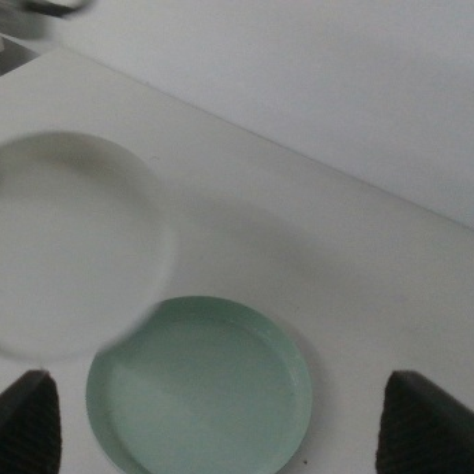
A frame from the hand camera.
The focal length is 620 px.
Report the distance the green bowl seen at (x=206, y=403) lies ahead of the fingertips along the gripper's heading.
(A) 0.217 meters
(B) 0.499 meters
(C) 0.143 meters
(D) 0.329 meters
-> D
